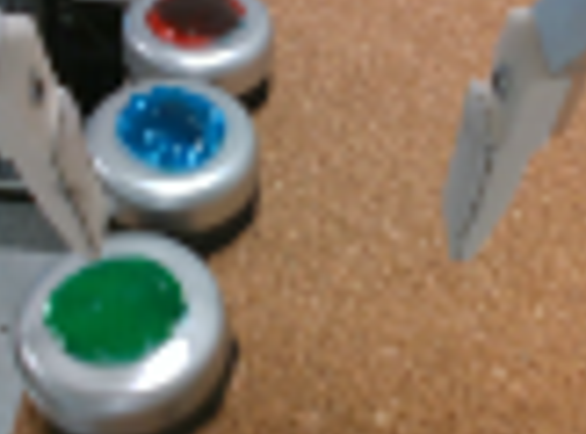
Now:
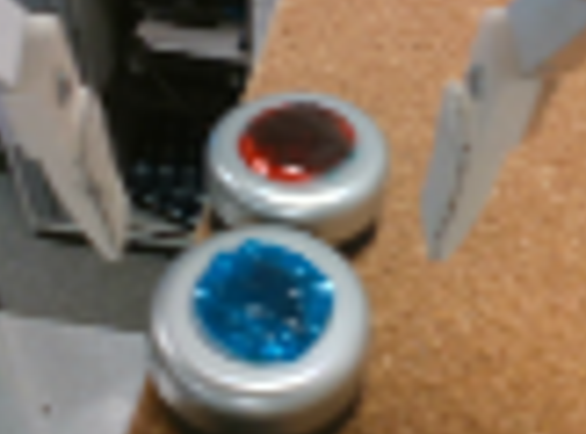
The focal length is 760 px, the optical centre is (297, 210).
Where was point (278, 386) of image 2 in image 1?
[186, 187]
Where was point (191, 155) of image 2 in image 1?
hidden
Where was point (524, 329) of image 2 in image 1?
[387, 157]
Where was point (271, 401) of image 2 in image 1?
[181, 197]
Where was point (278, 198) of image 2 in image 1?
[183, 59]
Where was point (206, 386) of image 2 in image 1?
[133, 191]
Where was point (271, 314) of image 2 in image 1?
[178, 137]
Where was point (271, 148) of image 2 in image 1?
[177, 20]
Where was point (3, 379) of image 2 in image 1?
out of view
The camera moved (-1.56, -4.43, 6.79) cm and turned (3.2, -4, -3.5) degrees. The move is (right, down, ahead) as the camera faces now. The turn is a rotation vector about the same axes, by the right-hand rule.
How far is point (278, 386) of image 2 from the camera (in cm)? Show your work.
Same point in image 1: (186, 187)
Lens distortion: small
With the camera's turn undone = (186, 187) rotated by (-3.2, 4, 3.5) degrees = (240, 224)
Shift in y = 224 - 386 = -162 px
Pixels from centre = 224 - 210 = 14 px
Depth = (focal length * move down - pixels from centre * move ahead) / shift = (760 * (-4.43) - 14 * 6.79) / (-162) = (-3366.8 - 95.06) / (-162) = -3461.86 / (-162) = 21.4 cm
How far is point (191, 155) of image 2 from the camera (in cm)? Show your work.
Same point in image 1: hidden, so can't triangulate
Estimated depth ~ 200.2 cm
